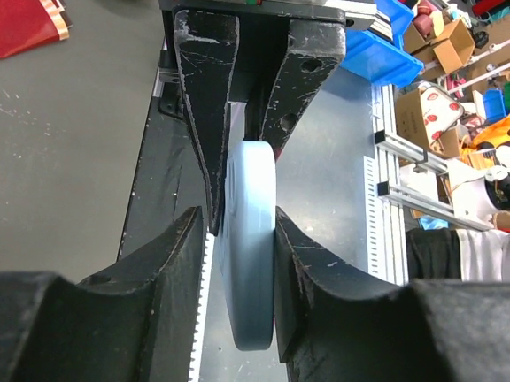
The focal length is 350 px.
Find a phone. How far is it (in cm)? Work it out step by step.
Position in the image: (251, 249)
Edges: (243, 350), (248, 141)
Size in the image = √((248 − 243)² + (350 − 141)²) = 209 px
Real size ≈ 7.1 cm
Distance from the camera = focal length × real size ÷ size in the image = 350 × 7.1 ÷ 209 = 11.9 cm
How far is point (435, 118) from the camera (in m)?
2.256
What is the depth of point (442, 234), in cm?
98.1
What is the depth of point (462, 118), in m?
2.540
